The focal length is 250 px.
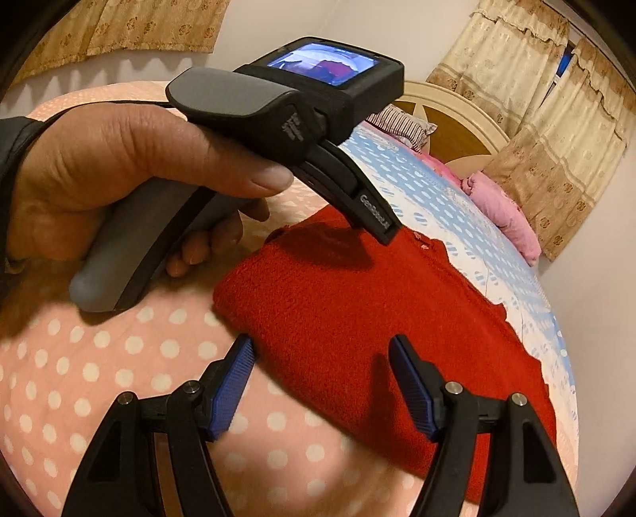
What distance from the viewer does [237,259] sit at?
0.162 meters

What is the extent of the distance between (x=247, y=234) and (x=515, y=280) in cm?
69.0

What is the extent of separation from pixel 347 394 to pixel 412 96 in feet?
6.165

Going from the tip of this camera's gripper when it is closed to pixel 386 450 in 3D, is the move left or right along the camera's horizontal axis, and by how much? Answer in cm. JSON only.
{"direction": "right", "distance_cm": 3.4}

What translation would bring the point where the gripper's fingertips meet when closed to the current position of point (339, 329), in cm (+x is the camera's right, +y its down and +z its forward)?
(1.0, -0.7, 0.2)

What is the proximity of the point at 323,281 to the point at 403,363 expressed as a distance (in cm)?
6.9

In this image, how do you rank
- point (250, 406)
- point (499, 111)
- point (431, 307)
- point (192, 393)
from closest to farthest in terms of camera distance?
point (192, 393)
point (250, 406)
point (431, 307)
point (499, 111)

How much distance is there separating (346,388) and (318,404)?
0.61 inches

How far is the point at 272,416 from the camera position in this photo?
0.321 ft

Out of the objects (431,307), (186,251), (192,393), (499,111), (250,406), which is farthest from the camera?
(499,111)

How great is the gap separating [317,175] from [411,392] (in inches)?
4.01

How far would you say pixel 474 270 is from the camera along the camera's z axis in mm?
370

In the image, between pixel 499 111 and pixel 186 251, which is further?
pixel 499 111

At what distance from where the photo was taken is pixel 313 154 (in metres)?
0.102

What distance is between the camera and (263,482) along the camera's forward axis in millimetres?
74

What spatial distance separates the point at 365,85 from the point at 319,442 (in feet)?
0.577

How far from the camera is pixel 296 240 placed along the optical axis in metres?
0.155

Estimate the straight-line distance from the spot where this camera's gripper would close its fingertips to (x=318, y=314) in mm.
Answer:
16

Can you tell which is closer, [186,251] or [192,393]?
[192,393]

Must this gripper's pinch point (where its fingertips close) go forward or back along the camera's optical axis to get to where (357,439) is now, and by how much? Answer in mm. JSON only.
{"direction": "back", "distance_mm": 25}

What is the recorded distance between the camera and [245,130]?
0.232 ft

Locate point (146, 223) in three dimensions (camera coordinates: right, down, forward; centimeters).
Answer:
(-7.8, -2.3, 8.9)

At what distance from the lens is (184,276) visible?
131mm

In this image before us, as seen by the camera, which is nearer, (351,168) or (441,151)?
(351,168)

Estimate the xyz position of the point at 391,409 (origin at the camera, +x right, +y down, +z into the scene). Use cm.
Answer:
(3.8, 7.0, 11.2)

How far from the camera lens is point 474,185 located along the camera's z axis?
1.007 m

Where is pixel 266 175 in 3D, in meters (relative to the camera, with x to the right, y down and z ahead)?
(-0.021, -0.039, 0.090)
